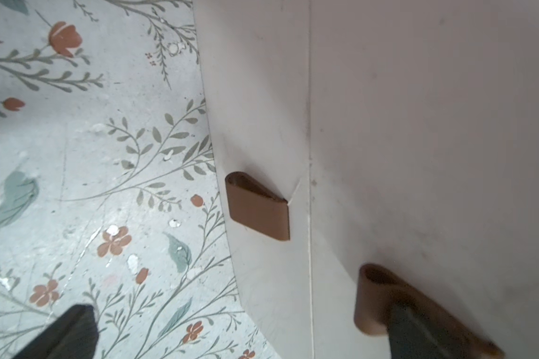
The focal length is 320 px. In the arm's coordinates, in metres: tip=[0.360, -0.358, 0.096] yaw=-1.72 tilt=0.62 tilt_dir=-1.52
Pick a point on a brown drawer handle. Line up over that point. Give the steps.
Brown drawer handle: pixel (258, 207)
Where the gripper would land: (151, 192)
Error right in the picture ~ 0.033 m
Error up in the picture ~ 0.004 m
Picture right, in the arm's axes = (cos(yaw), sin(yaw)) = (cos(-1.72), sin(-1.72)) = (-0.149, -0.989)
Picture up, in the arm's axes = (-sin(yaw), cos(yaw)) = (0.989, -0.149)
Move = error right * picture right + error up * picture up = 0.033 * (-0.149, -0.989) + 0.004 * (0.989, -0.149) = (-0.001, -0.033) m
Goal = tip + move = (0.360, -0.358) + (-0.001, -0.033) = (0.359, -0.391) m
Distance to move = sqrt((-0.001)**2 + (-0.033)**2) = 0.033 m
Lined up already (within 0.02 m)? 0.033 >= 0.02, so no
